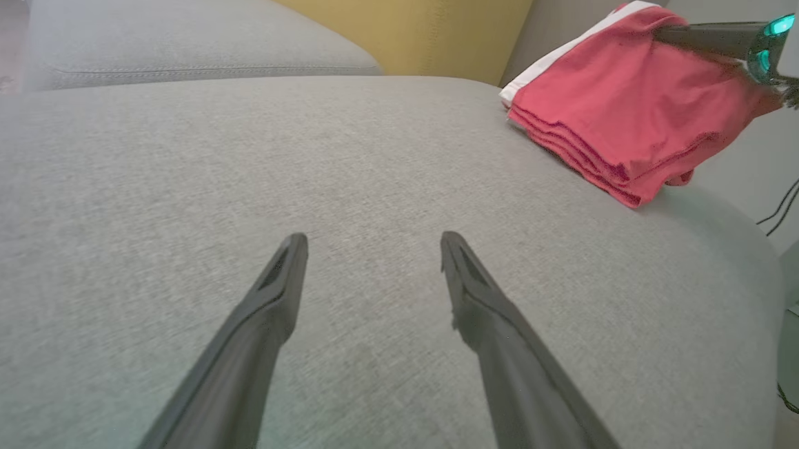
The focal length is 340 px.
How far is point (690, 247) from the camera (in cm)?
25.3
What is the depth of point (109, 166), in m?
0.166
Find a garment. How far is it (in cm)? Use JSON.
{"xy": [621, 111], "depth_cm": 28.8}
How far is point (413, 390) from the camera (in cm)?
11.7
